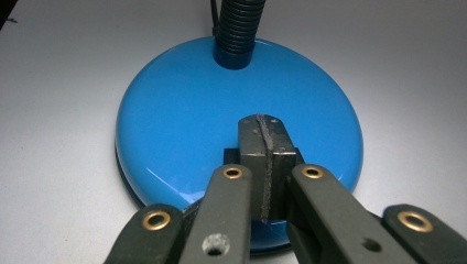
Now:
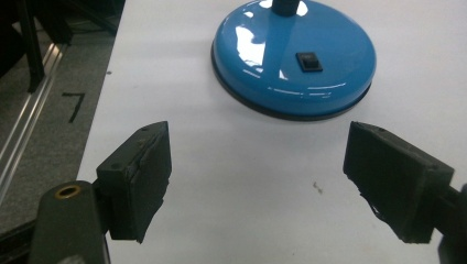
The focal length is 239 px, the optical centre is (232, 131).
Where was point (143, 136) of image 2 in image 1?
on the gripper
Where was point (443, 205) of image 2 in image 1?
on the gripper
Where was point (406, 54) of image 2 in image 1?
[397, 116]
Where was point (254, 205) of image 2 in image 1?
out of view
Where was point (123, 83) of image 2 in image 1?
out of view
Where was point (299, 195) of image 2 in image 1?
out of view
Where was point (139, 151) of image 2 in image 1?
on the gripper
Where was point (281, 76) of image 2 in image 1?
hidden
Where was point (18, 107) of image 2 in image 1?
out of view
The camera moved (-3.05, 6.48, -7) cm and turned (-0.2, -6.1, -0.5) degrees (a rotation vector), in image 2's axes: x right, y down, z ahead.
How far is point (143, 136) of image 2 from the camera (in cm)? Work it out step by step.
Match in image 1: it moves with the camera, so can't triangulate
Depth ≈ 8.3 cm
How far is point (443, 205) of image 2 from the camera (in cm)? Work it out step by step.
Match in image 1: it moves with the camera, so can't triangulate
Depth ≈ 6.6 cm
